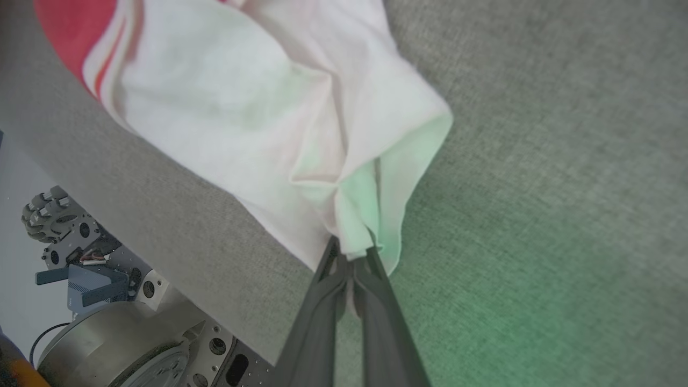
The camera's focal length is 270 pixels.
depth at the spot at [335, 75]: 8.1 centimetres
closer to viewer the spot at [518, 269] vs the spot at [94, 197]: the spot at [518, 269]
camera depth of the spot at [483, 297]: 8.5 centimetres
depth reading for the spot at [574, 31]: 6.6 centimetres
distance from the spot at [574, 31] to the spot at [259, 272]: 13.4 centimetres
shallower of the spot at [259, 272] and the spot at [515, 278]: the spot at [515, 278]
